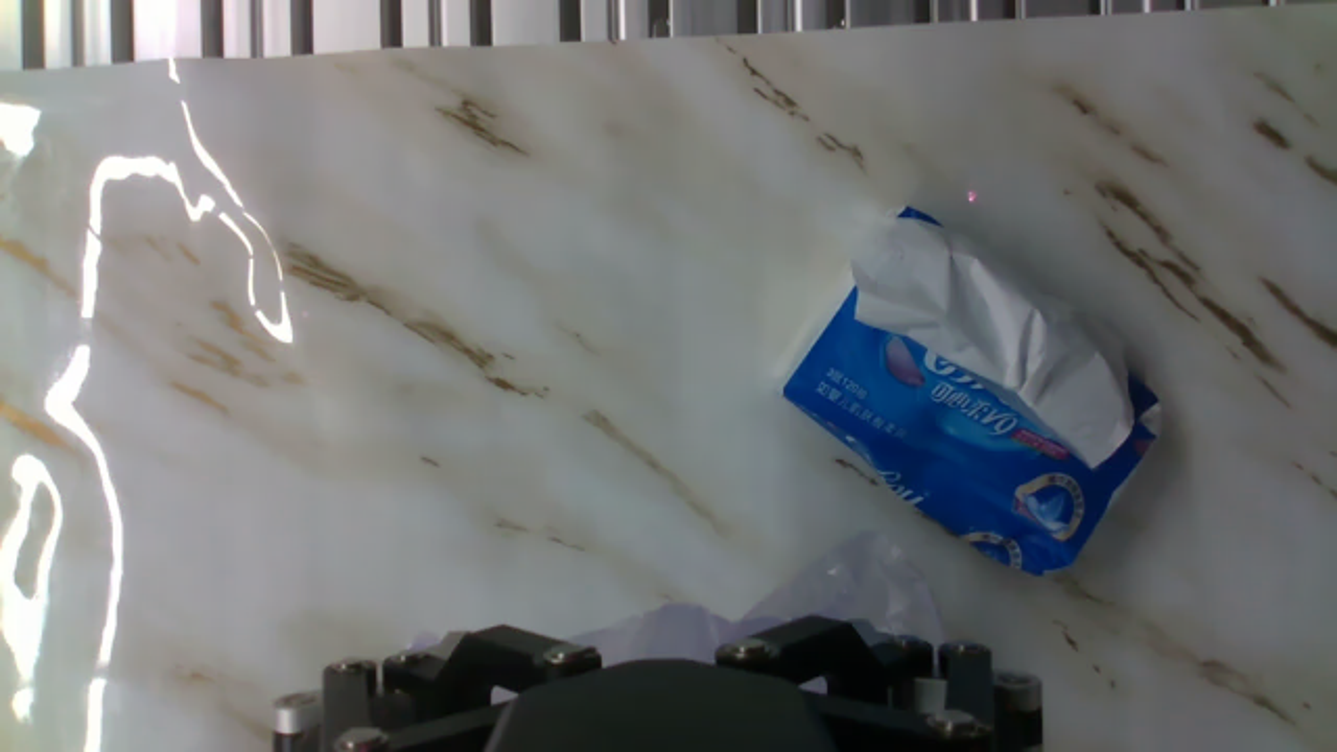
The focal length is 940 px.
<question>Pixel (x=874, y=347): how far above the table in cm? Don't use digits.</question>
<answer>Five centimetres</answer>
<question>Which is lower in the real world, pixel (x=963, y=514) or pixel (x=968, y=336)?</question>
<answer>Pixel (x=963, y=514)</answer>
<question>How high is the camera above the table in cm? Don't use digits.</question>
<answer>Forty-two centimetres</answer>
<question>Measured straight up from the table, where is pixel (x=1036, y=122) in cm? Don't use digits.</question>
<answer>Zero centimetres</answer>
